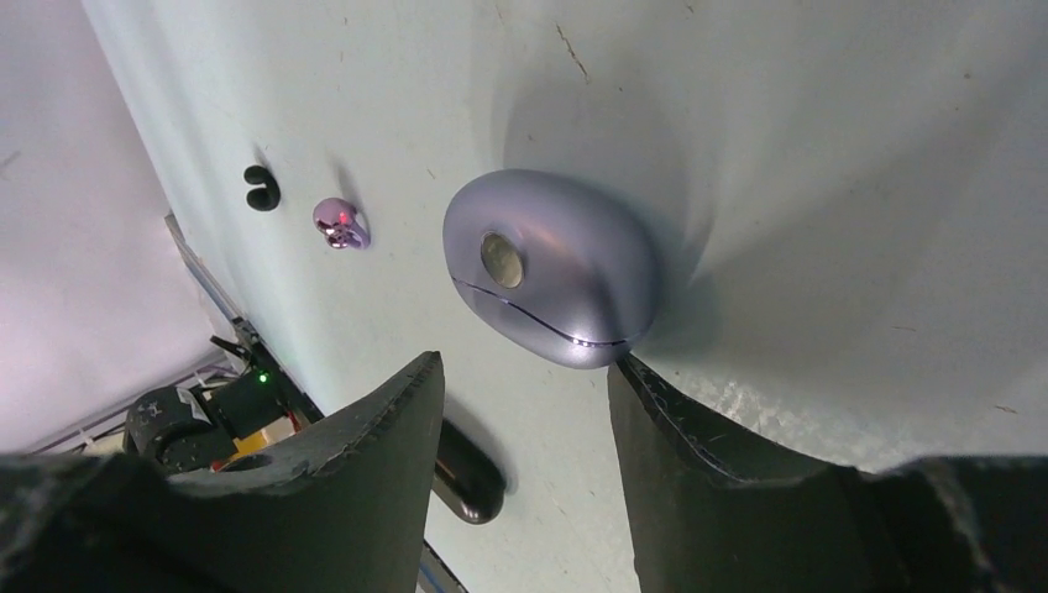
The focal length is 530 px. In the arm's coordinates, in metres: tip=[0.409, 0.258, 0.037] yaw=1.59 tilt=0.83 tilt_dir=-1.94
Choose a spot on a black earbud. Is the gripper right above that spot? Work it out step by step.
Black earbud: pixel (263, 197)
Going straight down, the gripper lands at: (579, 325)
Gap right in the picture: about -0.236 m
Gap up in the picture: about -0.028 m, ignoring height (the point only appears above the landing spot because of the viewpoint)
Picture right, in the arm's axes = (cos(yaw), sin(yaw)) = (cos(1.59), sin(1.59)) = (-0.019, 1.000)
Picture up, in the arm's axes = (-sin(yaw), cos(yaw)) = (-1.000, -0.019)
Move = gap right * picture right + gap up * picture up = -0.236 * (-0.019, 1.000) + (-0.028) * (-1.000, -0.019) = (0.032, -0.235) m
Goal = tip + move = (0.409, 0.258) + (0.032, -0.235) = (0.441, 0.023) m
Distance to move = sqrt(0.032^2 + (-0.235)^2) = 0.237 m
Lined up (within 0.02 m)? 0.237 >= 0.02, so no
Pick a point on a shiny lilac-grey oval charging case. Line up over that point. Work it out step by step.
Shiny lilac-grey oval charging case: pixel (551, 256)
Going straight down, the gripper lands at: (579, 325)
Gap right in the picture: about 0.013 m, ignoring height (the point only appears left of the landing spot because of the viewpoint)
Gap up in the picture: about 0.040 m
Picture right, in the arm's axes = (cos(yaw), sin(yaw)) = (cos(1.59), sin(1.59)) = (-0.019, 1.000)
Picture up, in the arm's axes = (-sin(yaw), cos(yaw)) = (-1.000, -0.019)
Move = gap right * picture right + gap up * picture up = 0.013 * (-0.019, 1.000) + 0.040 * (-1.000, -0.019) = (-0.040, 0.012) m
Goal = tip + move = (0.409, 0.258) + (-0.040, 0.012) = (0.369, 0.270) m
Distance to move = sqrt((-0.040)^2 + 0.012^2) = 0.042 m
Lined up to begin with (within 0.02 m)? 0.042 >= 0.02, so no
